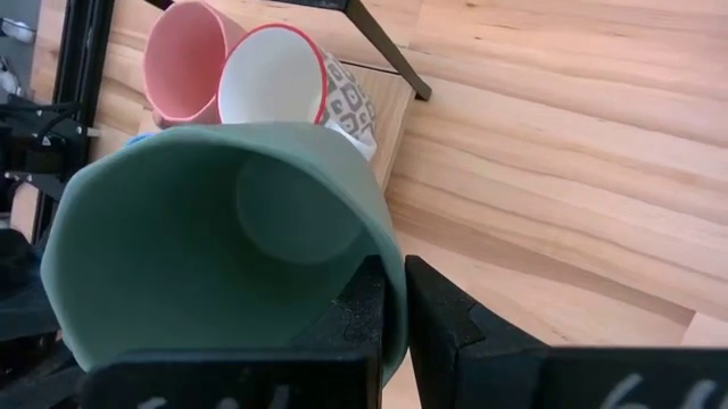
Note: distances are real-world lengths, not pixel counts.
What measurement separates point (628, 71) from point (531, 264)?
16.7 cm

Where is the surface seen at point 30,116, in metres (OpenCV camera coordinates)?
(-0.477, -0.131, 0.522)

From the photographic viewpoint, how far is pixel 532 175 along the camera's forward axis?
307 millimetres

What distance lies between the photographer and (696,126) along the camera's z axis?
0.262 meters

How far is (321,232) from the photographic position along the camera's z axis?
0.529 ft

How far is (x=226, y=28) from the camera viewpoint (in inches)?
10.05

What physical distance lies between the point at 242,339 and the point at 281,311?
0.021 m

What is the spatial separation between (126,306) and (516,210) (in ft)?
0.944

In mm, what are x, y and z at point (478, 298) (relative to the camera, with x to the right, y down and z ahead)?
(104, 81, 328)

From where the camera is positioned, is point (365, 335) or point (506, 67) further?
point (506, 67)

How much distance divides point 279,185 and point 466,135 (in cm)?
22.0

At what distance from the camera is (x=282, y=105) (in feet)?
0.810

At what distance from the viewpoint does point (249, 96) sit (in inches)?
9.99

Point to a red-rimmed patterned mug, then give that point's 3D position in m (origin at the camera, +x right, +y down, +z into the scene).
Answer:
(303, 84), at (-0.038, -0.079, 0.235)

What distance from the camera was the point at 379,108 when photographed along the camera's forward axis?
1.020 feet

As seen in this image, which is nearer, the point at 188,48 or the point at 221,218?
the point at 221,218

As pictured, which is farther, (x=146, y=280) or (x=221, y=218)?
(x=221, y=218)

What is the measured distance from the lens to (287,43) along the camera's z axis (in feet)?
0.761
